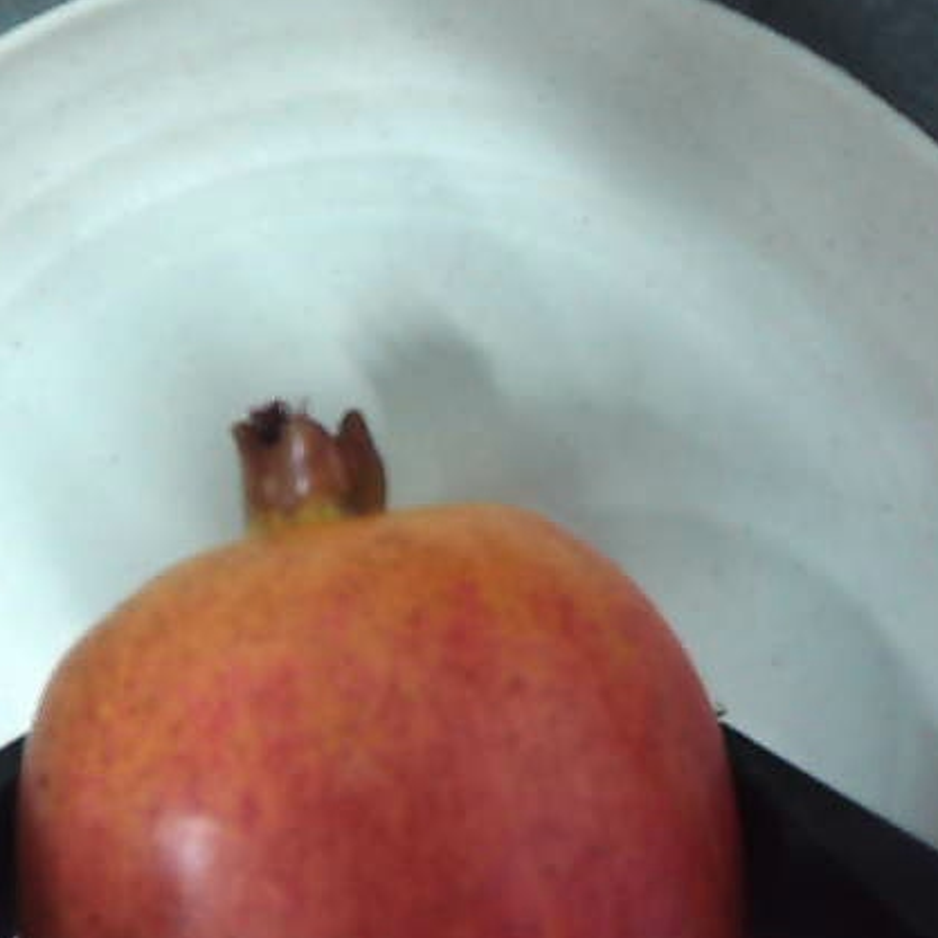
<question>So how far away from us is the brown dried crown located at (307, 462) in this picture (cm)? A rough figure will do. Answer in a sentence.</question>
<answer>From the viewpoint of this photo, the brown dried crown located at (307, 462) is 10 centimeters away.</answer>
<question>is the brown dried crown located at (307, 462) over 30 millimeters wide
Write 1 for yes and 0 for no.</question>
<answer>0</answer>
